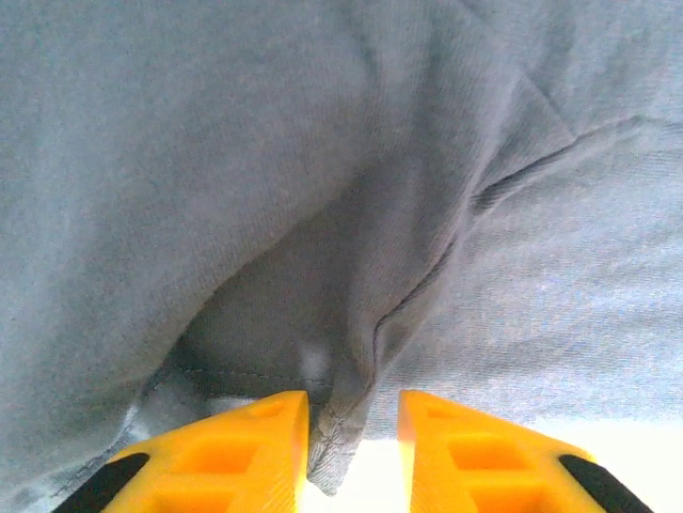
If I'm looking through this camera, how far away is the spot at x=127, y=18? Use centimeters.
7 cm
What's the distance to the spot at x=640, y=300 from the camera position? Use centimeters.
11 cm
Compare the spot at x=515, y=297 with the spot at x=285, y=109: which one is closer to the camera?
The spot at x=285, y=109
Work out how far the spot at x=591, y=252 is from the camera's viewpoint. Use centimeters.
10 cm
